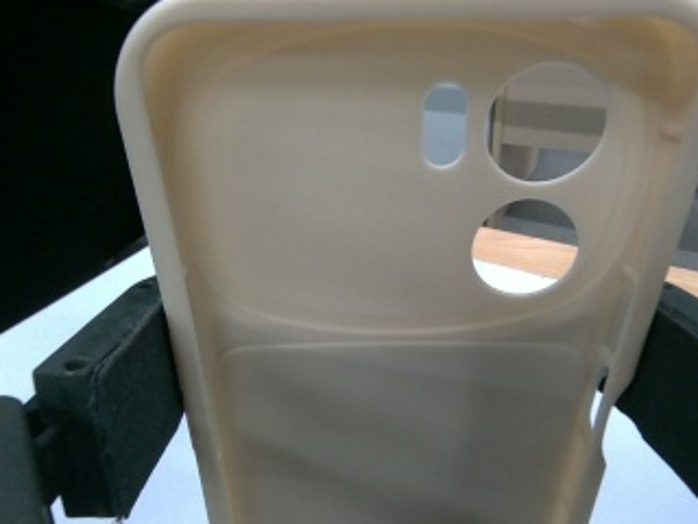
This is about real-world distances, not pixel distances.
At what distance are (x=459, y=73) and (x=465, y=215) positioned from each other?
21 millimetres

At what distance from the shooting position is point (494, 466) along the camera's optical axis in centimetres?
8.9

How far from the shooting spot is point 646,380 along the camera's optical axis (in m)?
0.078

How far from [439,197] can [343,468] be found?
5.4cm

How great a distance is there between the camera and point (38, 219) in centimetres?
101.8

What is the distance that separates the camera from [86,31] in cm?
109.3

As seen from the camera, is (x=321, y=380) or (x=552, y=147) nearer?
(x=321, y=380)

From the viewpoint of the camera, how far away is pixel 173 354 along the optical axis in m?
0.081

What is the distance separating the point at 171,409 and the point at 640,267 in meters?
0.079

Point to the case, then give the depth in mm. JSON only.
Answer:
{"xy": [404, 304], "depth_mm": 77}

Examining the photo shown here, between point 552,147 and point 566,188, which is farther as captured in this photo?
point 552,147

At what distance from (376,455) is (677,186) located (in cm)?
6.6

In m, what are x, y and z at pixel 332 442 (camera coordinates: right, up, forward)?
(-0.003, -0.033, 0.087)

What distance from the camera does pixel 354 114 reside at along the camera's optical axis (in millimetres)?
66

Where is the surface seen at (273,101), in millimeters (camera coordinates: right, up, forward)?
(-10, 22, 66)

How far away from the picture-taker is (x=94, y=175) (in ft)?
3.773

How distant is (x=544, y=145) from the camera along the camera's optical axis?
4.644 ft

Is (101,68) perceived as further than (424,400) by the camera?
Yes
